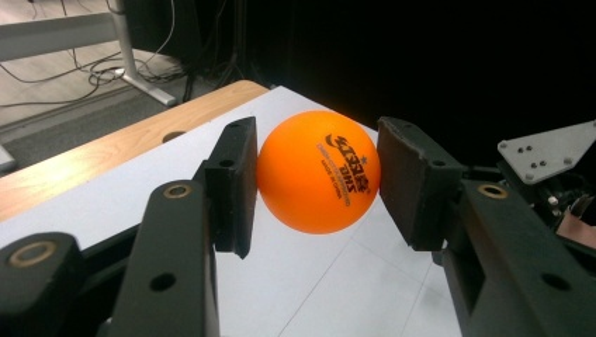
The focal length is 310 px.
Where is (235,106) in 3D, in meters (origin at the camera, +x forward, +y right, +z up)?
(0.607, -0.122, 0.124)

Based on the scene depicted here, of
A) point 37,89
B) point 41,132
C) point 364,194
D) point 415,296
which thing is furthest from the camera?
point 37,89

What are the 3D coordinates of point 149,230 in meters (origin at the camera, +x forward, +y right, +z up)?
(0.062, -0.030, -0.013)

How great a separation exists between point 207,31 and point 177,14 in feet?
0.598

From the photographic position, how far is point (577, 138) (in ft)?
0.864

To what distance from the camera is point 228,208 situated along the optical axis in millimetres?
83

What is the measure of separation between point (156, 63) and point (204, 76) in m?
0.418

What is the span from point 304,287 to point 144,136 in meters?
0.360

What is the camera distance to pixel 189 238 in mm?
61

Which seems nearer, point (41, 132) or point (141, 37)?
point (41, 132)

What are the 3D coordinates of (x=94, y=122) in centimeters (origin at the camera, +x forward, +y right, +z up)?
(154.5, -103.1, 23.2)

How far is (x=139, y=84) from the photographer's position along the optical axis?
6.007 feet

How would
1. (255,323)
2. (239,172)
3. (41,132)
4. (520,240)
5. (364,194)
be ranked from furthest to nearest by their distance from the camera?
(41,132), (255,323), (364,194), (239,172), (520,240)

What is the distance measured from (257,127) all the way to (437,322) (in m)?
0.381

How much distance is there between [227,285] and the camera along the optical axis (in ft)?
0.994

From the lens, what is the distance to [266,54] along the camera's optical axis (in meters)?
1.610

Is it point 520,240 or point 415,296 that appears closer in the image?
point 520,240

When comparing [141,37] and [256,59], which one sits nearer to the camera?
[256,59]

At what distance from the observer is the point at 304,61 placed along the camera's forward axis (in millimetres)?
1500

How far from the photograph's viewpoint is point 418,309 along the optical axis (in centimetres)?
31.4

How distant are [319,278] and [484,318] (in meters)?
0.277

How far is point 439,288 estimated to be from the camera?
33.6cm

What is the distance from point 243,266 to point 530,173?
0.944 ft
